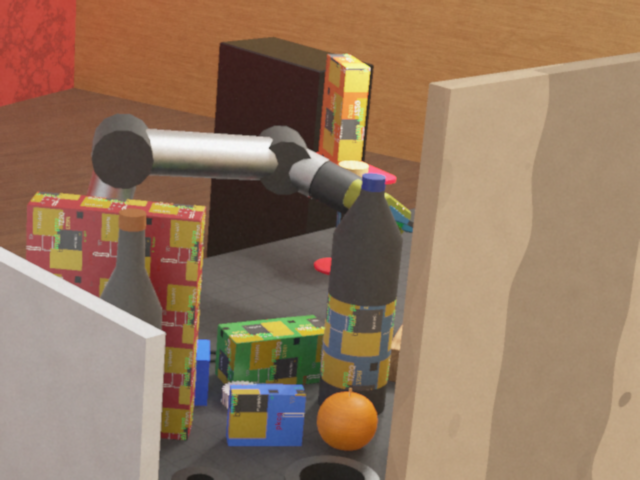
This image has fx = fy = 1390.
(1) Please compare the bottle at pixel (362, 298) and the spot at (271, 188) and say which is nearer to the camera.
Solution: bottle at pixel (362, 298)
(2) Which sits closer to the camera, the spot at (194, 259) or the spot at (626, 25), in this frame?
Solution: spot at (194, 259)
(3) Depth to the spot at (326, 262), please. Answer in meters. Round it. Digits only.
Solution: 2.3
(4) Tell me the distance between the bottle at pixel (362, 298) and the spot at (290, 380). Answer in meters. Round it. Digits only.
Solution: 0.2
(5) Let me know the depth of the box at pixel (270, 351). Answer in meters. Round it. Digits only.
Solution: 1.8
